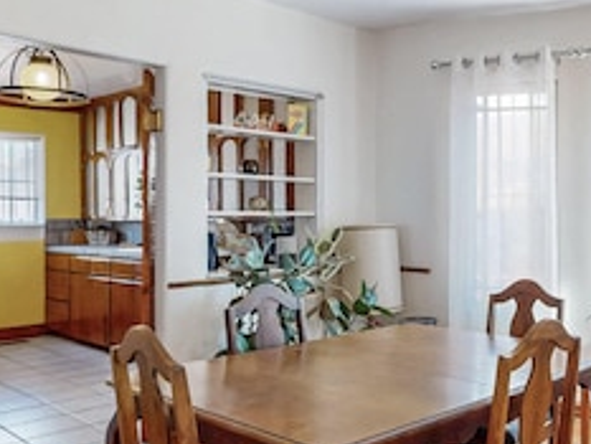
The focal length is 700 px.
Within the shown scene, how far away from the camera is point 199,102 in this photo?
4172 millimetres

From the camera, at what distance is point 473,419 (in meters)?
1.90

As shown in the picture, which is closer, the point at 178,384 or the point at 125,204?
the point at 178,384

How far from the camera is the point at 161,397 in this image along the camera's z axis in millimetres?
1779

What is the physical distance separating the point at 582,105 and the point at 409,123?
1.28m

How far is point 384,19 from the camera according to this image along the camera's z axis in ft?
15.3

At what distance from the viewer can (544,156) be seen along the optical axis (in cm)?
397

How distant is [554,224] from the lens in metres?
3.95

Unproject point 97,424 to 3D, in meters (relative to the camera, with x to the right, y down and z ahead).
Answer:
(-1.07, 1.18, 4.51)

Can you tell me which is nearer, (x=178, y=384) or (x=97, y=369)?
(x=178, y=384)

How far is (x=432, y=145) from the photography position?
465 centimetres

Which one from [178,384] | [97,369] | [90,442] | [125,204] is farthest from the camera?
[125,204]

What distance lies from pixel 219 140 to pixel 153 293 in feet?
3.53

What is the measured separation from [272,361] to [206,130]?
200 cm

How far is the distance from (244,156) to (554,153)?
6.73 feet

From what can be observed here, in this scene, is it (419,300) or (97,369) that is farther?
(97,369)

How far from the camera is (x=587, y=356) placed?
2.41 metres

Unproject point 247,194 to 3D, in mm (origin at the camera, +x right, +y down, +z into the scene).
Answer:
(-265, -187, 4815)

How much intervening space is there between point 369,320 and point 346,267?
476 millimetres

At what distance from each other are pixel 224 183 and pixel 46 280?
366 cm

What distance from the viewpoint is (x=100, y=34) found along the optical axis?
380cm

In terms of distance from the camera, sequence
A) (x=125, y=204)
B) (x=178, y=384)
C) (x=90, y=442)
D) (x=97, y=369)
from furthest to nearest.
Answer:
1. (x=125, y=204)
2. (x=97, y=369)
3. (x=90, y=442)
4. (x=178, y=384)

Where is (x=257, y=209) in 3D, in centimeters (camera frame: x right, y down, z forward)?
(-20, -9, 473)
